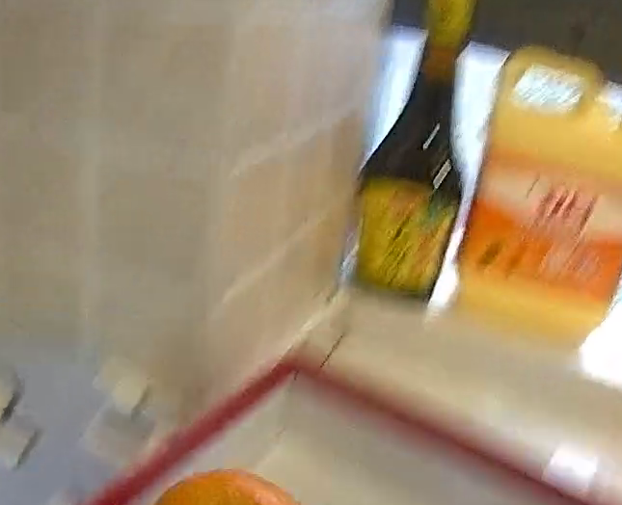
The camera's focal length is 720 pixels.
yellow-orange jug position in the image	(560, 188)
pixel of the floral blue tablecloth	No floral blue tablecloth in view
lens-to-pixel (221, 270) distance	372 millimetres
dark sauce bottle (x, y)	(411, 167)
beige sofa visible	No
